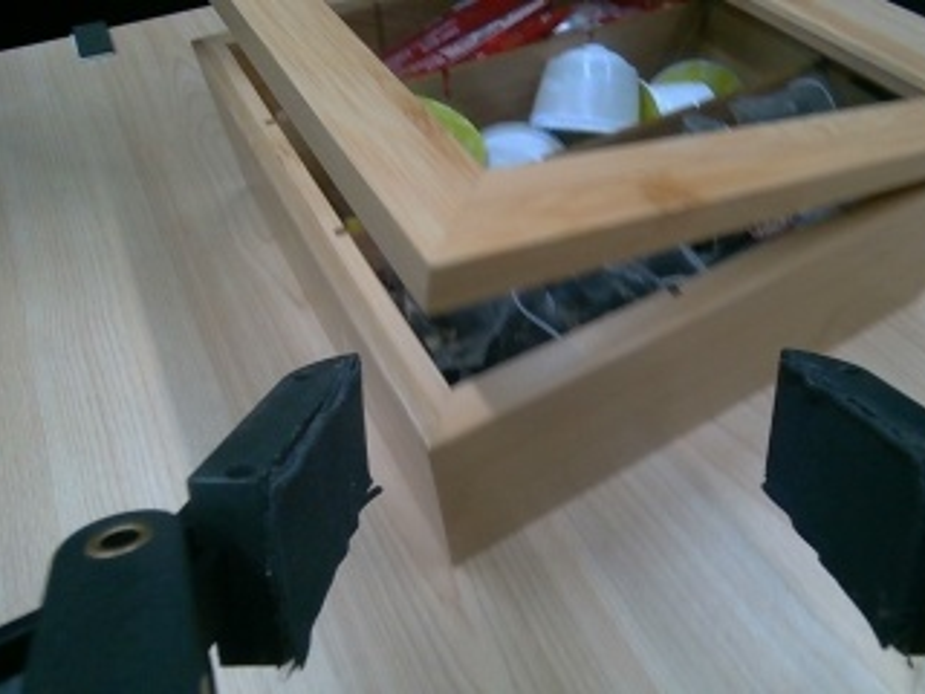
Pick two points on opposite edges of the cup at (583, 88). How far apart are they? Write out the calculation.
Physical span ~ 3.9 cm
Opposite edges: (539, 88), (637, 88)
Span in pixels = 637 - 539 = 98 px
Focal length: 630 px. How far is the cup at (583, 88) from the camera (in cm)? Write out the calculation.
Distance from the camera = focal length * physical span / span in pixels = 630 * 3.9 / 98 = 25.1 cm
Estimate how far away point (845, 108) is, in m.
0.246
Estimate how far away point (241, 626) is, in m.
0.068
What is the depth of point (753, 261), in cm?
17.9
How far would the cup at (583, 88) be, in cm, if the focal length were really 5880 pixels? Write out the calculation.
Distance from the camera = focal length * physical span / span in pixels = 5880 * 3.9 / 98 = 234.0 cm
